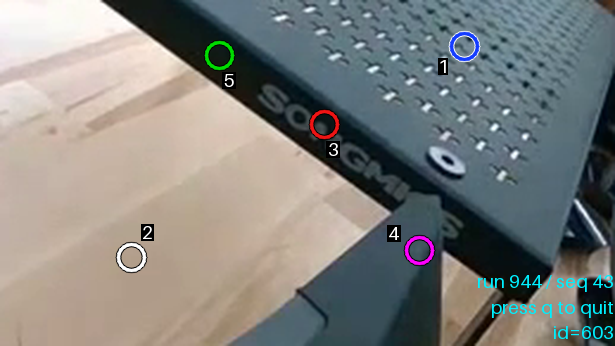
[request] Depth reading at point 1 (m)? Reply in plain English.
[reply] The camera is 0.227 m from point 1.
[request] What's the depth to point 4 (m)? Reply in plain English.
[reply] It's about 0.086 m away.
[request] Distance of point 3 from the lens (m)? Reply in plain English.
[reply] Estimated at 0.161 m.
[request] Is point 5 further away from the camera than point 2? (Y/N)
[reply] N
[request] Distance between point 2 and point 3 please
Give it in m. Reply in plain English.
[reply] Roughly 0.189 m.
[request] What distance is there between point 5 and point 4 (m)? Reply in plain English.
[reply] About 0.092 m apart.
